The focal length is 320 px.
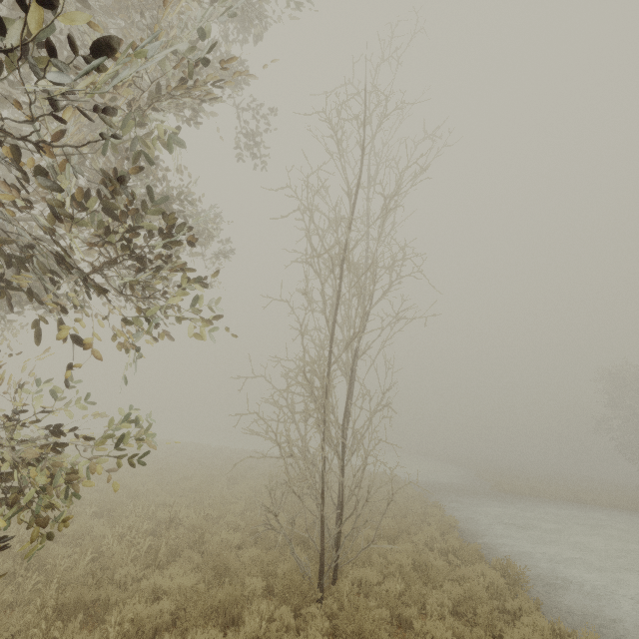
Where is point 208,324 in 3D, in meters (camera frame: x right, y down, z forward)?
(-1.39, 0.07, 3.99)

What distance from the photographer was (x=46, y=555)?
729cm

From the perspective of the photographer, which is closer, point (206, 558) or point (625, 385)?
point (206, 558)

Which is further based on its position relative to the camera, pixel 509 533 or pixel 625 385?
pixel 625 385

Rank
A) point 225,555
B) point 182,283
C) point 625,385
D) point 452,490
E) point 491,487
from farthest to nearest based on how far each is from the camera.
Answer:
point 625,385 > point 491,487 > point 452,490 > point 225,555 > point 182,283

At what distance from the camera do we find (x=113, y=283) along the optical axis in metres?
7.88

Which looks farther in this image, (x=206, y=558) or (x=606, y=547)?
(x=606, y=547)

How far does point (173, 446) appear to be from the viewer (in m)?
29.8

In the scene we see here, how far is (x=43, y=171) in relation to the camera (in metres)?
2.29

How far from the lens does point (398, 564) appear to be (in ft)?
26.8

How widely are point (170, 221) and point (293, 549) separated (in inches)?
265

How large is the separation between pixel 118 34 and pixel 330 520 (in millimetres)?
15841

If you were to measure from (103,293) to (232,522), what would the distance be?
9.97 metres

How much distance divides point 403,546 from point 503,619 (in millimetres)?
3198

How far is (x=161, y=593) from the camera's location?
6.29 m

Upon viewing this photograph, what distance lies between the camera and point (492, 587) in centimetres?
719

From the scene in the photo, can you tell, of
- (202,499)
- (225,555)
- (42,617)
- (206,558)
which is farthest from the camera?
(202,499)

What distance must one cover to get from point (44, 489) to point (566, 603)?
11.6 m

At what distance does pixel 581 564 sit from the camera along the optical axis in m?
11.1

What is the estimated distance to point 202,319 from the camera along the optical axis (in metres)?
3.96

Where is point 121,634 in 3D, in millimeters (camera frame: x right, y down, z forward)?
(-2932, 4660, 4727)

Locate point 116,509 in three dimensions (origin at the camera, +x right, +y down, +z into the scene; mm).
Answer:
(-6225, 5828, 9789)

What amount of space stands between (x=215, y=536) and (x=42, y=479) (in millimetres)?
6073
